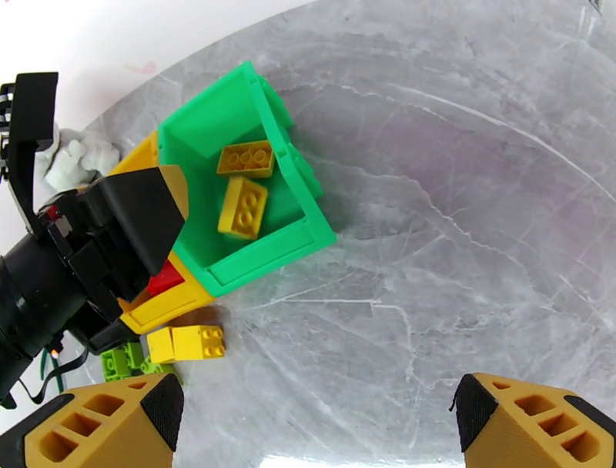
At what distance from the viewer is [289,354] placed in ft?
0.876

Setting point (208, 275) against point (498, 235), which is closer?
point (498, 235)

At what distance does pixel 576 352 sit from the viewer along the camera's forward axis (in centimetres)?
17.4

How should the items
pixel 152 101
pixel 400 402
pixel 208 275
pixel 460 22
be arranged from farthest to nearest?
pixel 152 101
pixel 460 22
pixel 208 275
pixel 400 402

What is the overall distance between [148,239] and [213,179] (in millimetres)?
202

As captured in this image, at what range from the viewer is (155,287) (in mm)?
299

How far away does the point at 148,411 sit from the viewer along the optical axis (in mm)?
69

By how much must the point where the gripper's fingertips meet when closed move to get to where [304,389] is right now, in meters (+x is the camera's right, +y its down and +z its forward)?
(-0.012, 0.081, 0.164)

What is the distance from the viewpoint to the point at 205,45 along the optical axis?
1.445ft

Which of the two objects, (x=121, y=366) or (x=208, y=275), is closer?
(x=208, y=275)

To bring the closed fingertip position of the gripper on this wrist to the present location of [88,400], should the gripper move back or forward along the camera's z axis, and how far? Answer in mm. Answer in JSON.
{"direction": "back", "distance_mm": 27}

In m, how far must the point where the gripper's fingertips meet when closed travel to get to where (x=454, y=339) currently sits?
0.168

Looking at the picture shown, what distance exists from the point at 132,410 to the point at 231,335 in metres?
0.238

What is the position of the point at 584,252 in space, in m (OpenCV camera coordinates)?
(0.216, 0.013, 0.190)

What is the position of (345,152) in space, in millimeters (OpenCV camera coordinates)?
(27, -77, 294)

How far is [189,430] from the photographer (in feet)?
0.937

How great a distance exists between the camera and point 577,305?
0.603ft

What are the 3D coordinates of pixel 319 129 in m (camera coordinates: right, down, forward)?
(0.003, -0.105, 0.311)

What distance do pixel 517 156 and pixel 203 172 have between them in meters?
0.312

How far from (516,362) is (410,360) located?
0.086m

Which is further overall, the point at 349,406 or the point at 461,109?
the point at 461,109

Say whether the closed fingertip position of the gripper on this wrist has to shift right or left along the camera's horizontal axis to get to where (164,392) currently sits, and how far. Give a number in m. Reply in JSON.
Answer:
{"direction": "left", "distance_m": 0.047}

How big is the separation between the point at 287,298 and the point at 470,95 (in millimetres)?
253

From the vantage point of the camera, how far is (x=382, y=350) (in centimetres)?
23.9

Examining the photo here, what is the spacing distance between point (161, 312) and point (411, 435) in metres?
0.253

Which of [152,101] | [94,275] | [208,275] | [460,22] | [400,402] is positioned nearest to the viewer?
[94,275]

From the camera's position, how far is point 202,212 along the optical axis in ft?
0.978
